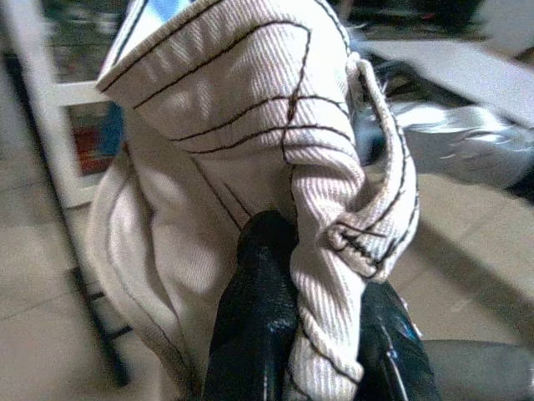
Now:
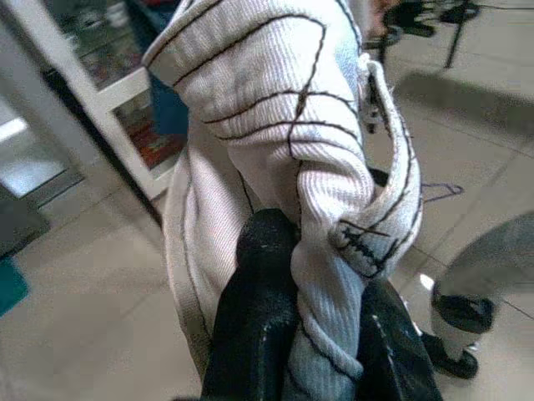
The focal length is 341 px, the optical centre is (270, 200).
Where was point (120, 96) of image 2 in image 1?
[78, 97]
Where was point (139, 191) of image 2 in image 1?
[59, 200]
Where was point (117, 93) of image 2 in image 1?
[75, 93]
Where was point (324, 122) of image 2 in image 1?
moved
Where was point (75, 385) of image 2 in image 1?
out of view
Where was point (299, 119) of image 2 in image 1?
moved
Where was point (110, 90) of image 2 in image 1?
[69, 87]
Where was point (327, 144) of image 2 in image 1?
moved
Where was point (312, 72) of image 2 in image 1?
moved
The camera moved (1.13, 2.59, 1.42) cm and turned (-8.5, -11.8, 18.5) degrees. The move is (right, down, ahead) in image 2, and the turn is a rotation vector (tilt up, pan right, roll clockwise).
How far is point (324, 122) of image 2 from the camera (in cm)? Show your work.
In image 1: it moved, so can't triangulate
Depth by eye: about 6.8 cm
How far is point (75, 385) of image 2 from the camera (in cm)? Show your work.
In image 1: out of view, so can't triangulate
Depth by eye: about 87.6 cm
